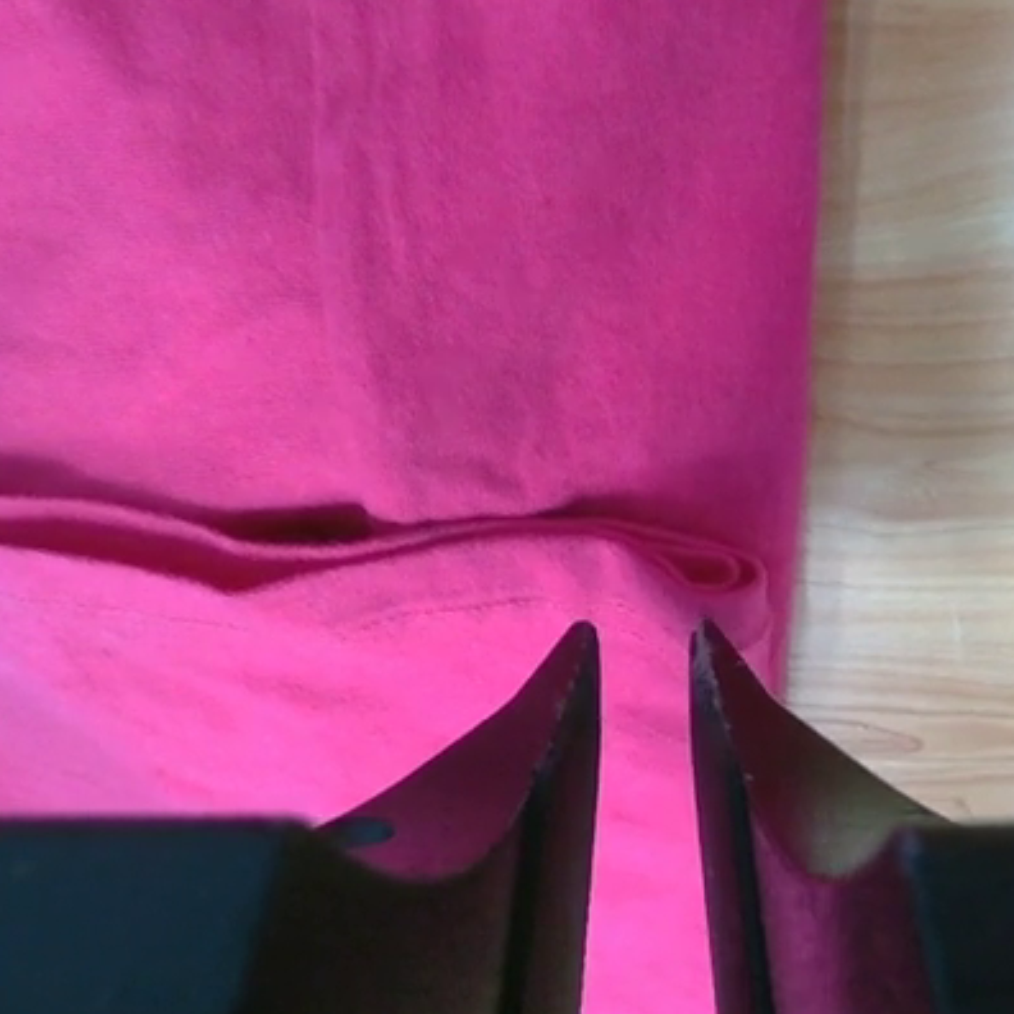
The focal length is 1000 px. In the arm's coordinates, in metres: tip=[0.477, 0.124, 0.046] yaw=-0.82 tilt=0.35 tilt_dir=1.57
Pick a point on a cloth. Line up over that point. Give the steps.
Cloth: at (331, 259)
Going straight down, the gripper lands at: (668, 585)
Error right in the picture: about -0.050 m
Error up in the picture: about 0.049 m
Picture right, in the arm's axes = (cos(yaw), sin(yaw)) = (cos(-0.82), sin(-0.82)) = (0.682, -0.731)
Picture up, in the arm's axes = (-sin(yaw), cos(yaw)) = (0.731, 0.682)
Move = error right * picture right + error up * picture up = -0.050 * (0.682, -0.731) + 0.049 * (0.731, 0.682) = (0.002, 0.070) m
New position = tip + move = (0.477, 0.124) + (0.002, 0.070) = (0.479, 0.194) m
Length of the move = sqrt(0.002^2 + 0.070^2) = 0.070 m
Lined up before moving (within 0.02 m)? 0.070 >= 0.02, so no
